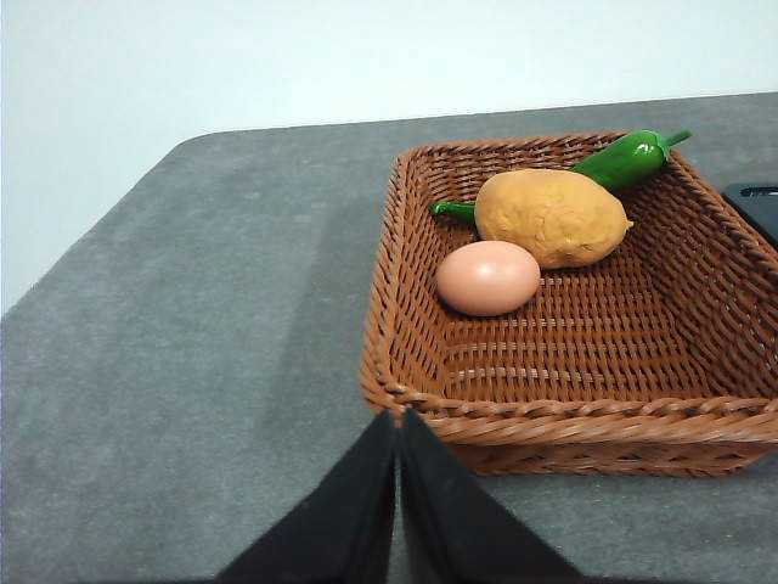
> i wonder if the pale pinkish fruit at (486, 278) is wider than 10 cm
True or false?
False
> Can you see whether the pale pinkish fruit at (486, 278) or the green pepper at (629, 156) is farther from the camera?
The green pepper
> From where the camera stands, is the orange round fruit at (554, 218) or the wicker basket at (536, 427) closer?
The wicker basket
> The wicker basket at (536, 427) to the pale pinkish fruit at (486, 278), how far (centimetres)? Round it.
Roughly 13 cm
